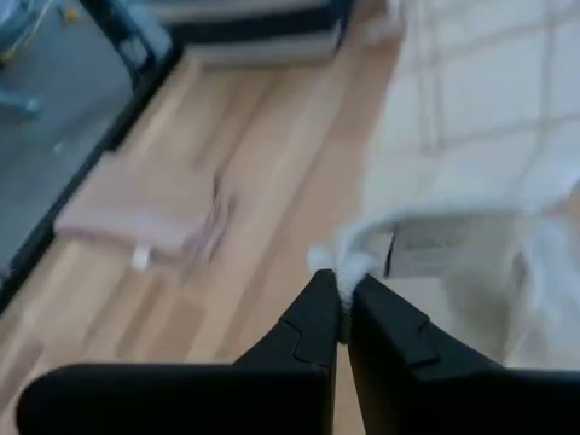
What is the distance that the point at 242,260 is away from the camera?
16.94 inches

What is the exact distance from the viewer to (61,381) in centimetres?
3.6

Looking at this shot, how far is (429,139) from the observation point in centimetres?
18.7

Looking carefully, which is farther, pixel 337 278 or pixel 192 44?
pixel 192 44

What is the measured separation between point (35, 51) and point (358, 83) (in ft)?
9.654

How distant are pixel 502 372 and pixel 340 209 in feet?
1.295

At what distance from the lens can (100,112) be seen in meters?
2.027

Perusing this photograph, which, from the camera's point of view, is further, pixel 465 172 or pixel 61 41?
pixel 61 41

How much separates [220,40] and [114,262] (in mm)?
332

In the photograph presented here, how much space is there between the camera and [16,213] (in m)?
1.817

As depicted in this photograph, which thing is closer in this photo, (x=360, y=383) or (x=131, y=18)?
(x=360, y=383)

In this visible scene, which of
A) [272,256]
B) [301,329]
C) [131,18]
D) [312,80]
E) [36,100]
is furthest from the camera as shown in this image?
[36,100]

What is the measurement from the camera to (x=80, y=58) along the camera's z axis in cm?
239.4

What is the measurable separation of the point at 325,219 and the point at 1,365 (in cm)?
41.1

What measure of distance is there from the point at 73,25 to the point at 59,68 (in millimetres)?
466

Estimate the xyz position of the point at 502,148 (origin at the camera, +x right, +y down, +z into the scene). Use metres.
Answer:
(0.098, -0.032, 0.178)

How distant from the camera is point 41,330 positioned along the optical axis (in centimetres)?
46.0

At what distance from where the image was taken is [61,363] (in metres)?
0.429

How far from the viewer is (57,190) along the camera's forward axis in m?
1.817

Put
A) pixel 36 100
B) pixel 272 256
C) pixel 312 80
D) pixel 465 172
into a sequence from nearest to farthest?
1. pixel 465 172
2. pixel 272 256
3. pixel 312 80
4. pixel 36 100

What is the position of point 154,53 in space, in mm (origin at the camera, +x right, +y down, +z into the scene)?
(-657, -791, 1894)

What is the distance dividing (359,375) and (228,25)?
53.0 cm

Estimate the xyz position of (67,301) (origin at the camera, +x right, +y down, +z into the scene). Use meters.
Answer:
(-0.269, 0.102, 0.471)
